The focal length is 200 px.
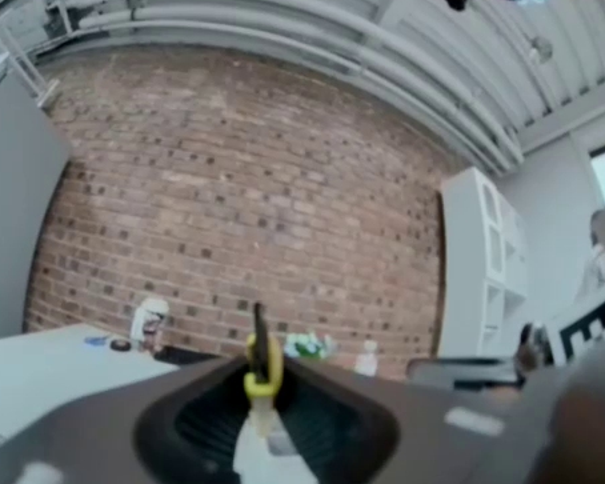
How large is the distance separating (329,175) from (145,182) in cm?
83.8

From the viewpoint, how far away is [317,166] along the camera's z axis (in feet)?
3.186

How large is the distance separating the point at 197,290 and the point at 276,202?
484mm

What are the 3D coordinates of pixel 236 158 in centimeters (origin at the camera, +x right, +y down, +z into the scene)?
(-27.9, -37.9, 82.7)

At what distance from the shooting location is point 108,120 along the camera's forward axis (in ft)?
2.068

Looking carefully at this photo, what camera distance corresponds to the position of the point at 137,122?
2.257 feet

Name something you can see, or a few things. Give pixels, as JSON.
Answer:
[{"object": "knife", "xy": [261, 352]}]

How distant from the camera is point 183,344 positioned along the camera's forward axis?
0.593 meters

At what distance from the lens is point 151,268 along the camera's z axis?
23.90 inches

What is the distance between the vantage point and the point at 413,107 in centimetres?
142.5

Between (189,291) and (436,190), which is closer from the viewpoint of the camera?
(189,291)

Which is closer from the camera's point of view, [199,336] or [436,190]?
[199,336]

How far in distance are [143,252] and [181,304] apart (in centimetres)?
25.5

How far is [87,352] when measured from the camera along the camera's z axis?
0.304 meters

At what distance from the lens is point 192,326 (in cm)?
62.2

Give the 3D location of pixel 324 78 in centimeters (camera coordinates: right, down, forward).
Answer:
(19.3, -110.2, 118.6)

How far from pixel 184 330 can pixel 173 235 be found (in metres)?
0.367

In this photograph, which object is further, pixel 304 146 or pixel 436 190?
pixel 436 190
